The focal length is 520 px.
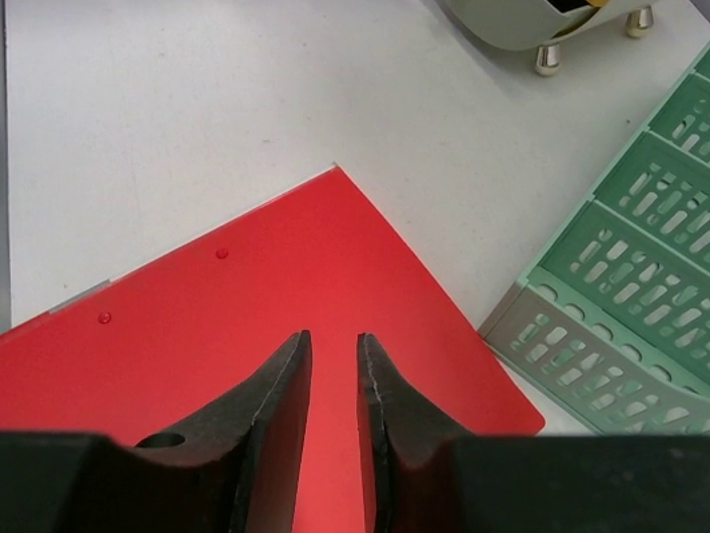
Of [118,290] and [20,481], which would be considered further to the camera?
[118,290]

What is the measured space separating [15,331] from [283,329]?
0.559ft

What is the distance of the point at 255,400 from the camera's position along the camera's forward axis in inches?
3.69

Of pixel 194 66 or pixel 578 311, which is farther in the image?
pixel 194 66

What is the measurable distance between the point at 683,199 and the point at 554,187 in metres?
0.099

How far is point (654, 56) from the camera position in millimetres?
534

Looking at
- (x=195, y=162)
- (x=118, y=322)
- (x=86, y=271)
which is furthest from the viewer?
(x=195, y=162)

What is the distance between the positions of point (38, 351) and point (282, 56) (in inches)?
13.02

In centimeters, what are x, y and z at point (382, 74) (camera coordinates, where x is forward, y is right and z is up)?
(49.5, 2.6, 17.9)

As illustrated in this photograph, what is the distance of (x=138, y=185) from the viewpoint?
413mm

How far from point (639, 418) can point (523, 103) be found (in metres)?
0.305

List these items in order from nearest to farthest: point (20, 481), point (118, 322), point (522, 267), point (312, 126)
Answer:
1. point (20, 481)
2. point (118, 322)
3. point (522, 267)
4. point (312, 126)

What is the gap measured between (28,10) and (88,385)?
39.8 cm

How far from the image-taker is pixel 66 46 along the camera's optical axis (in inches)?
19.08

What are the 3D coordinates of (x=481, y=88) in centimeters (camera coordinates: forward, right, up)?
(49.4, 11.8, 16.6)

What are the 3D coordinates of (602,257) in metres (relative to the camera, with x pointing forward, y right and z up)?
(0.349, 0.166, 0.006)

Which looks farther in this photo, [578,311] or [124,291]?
[578,311]

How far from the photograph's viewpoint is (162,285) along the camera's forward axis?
0.353 metres

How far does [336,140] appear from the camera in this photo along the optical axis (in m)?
0.450

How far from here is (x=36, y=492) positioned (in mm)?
31

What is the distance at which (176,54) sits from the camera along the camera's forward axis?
1.603 ft

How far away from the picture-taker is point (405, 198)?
425 millimetres

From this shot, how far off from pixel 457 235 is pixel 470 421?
146 mm
